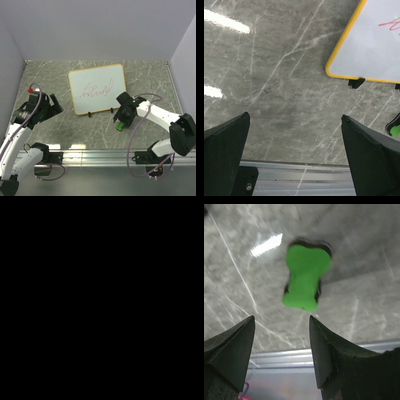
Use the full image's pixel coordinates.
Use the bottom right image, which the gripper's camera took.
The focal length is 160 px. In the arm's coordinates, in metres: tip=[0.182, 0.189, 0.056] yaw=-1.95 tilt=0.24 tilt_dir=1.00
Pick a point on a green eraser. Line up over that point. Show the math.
Green eraser: pixel (305, 279)
Going straight down, the gripper lands at: (288, 300)
Error right in the image ≈ 0.016 m
Error up in the image ≈ 0.031 m
Image right, in the arm's axes = (cos(yaw), sin(yaw)) = (cos(-1.95), sin(-1.95)) = (-0.370, -0.929)
Image up, in the arm's axes = (-sin(yaw), cos(yaw)) = (0.929, -0.370)
Move = error right * image right + error up * image up = 0.016 * (-0.370, -0.929) + 0.031 * (0.929, -0.370) = (0.023, -0.026) m
Goal = tip + move = (0.182, 0.189) + (0.023, -0.026) = (0.205, 0.163) m
Length of the move = sqrt(0.023^2 + (-0.026)^2) = 0.035 m
Lined up to begin with (within 0.02 m)? 0.035 >= 0.02, so no
